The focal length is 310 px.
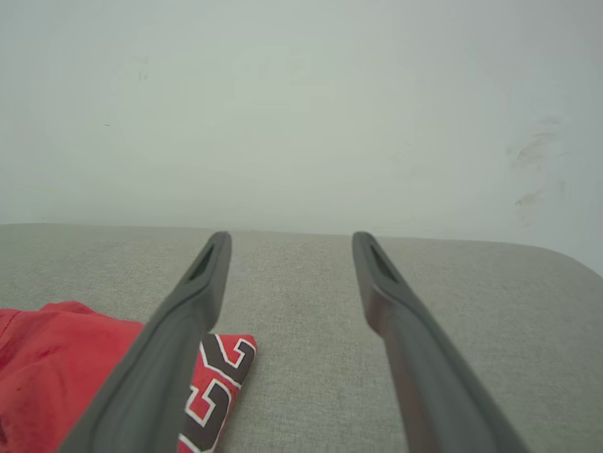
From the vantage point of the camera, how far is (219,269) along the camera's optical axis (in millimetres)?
89

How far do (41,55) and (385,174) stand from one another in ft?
2.477

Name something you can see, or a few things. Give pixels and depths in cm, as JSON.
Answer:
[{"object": "garment", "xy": [32, 372], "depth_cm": 19.9}]

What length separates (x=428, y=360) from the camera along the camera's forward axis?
6.8 centimetres

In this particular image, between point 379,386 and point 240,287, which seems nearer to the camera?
point 379,386

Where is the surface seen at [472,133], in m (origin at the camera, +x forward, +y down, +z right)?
(0.559, -0.169, 0.309)

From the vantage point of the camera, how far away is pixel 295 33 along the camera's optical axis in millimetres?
527

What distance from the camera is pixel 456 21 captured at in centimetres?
49.3

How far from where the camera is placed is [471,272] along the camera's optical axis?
0.389 meters

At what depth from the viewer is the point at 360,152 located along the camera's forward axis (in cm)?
59.7

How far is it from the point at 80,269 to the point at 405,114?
57.4 cm

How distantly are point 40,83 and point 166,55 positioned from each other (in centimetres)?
31.2

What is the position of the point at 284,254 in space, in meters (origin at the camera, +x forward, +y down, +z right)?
(0.421, 0.037, -0.024)

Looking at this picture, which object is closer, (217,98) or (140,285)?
(140,285)

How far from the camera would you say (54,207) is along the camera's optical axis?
2.424ft

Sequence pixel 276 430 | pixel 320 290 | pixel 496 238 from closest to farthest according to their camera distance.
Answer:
pixel 276 430, pixel 320 290, pixel 496 238

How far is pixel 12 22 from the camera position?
1.870ft

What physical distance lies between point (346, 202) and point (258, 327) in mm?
401
